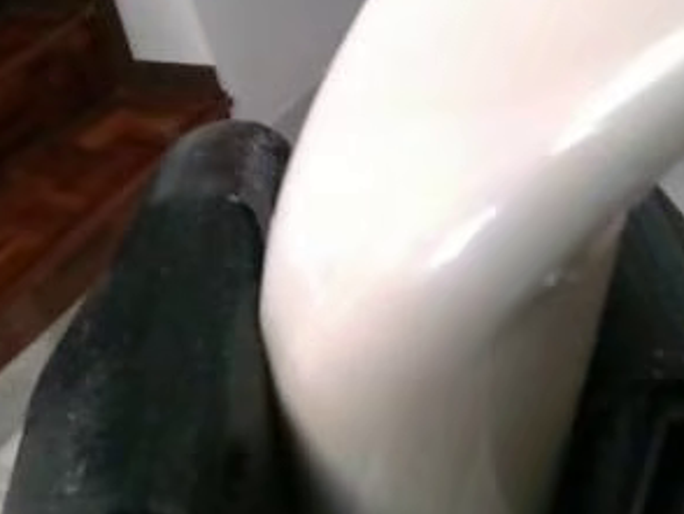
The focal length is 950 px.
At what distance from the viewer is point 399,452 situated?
6.1 centimetres

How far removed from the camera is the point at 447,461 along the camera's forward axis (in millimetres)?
61

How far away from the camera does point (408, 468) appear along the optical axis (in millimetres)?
62

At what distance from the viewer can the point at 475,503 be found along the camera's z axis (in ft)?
0.213

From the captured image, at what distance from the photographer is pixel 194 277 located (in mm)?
64

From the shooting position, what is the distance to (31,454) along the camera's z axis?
6.0 cm
